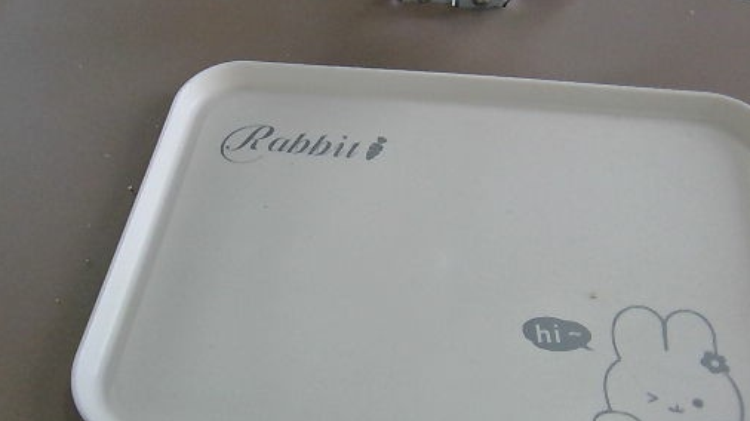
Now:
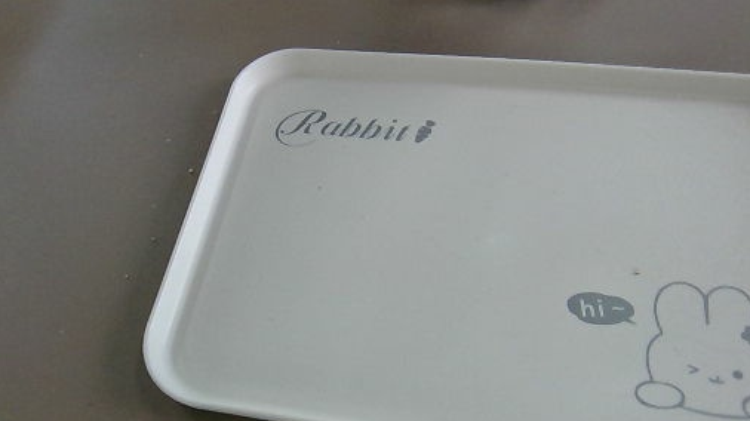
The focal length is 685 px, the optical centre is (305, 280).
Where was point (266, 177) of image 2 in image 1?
[209, 194]
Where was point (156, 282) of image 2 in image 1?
[88, 307]
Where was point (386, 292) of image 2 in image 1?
[333, 317]
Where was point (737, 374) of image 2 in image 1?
[697, 402]
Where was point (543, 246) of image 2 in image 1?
[497, 268]
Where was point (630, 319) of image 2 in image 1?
[587, 345]
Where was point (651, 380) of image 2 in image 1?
[609, 409]
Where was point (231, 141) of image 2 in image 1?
[173, 157]
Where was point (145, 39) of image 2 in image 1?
[86, 49]
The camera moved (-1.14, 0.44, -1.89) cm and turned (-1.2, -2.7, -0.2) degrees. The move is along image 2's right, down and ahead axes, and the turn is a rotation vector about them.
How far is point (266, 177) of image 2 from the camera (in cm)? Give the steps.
Same point in image 1: (209, 194)
Lens distortion: small
Corrected for the turn = (209, 194) rotated by (1.2, 2.7, 0.2) degrees = (242, 180)
Shift in x = 242 - 266 = -24 px
Pixels from centre = 242 - 305 = -63 px
Depth = (focal length * move right - pixels from centre * move ahead) / shift = (685 * (-1.14) - (-63) * (-1.89)) / (-24) = (-780.9 - 119.07) / (-24) = -899.97 / (-24) = 37.5 cm
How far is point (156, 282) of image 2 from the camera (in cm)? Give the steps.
Same point in image 1: (88, 307)
Lens distortion: small
Corrected for the turn = (88, 307) rotated by (1.2, 2.7, 0.2) degrees = (123, 292)
Shift in x = 123 - 156 = -33 px
Pixels from centre = 123 - 305 = -182 px
Depth = (focal length * move right - pixels from centre * move ahead) / shift = (685 * (-1.14) - (-182) * (-1.89)) / (-33) = (-780.9 - 343.98) / (-33) = -1124.88 / (-33) = 34.1 cm
